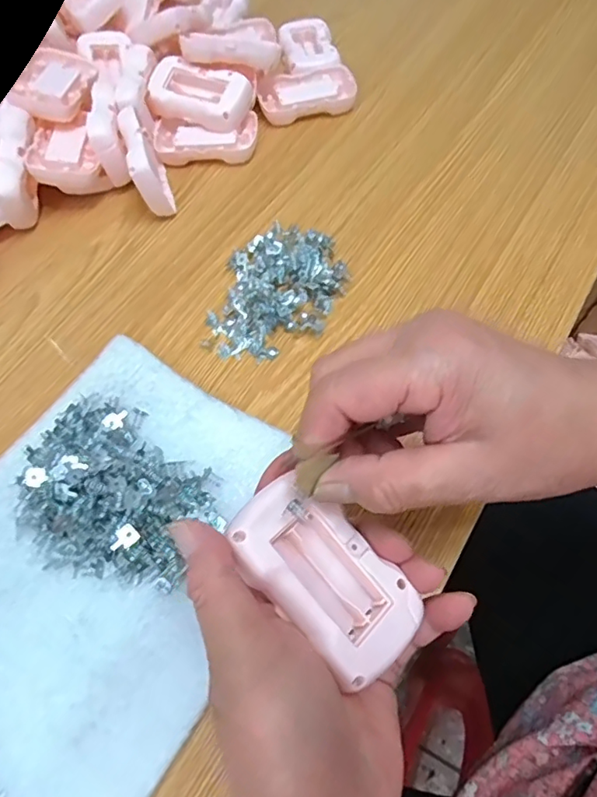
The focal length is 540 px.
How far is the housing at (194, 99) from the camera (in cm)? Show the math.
Edge pixels: (149, 80), (252, 108)
Real span ≈ 9.4 cm
Apparent span = √((252 - 149)² + (108 - 80)²) = 107 px
Distance = focal length · real span / apparent span = 540 · 9.4 / 107 = 47.4 cm
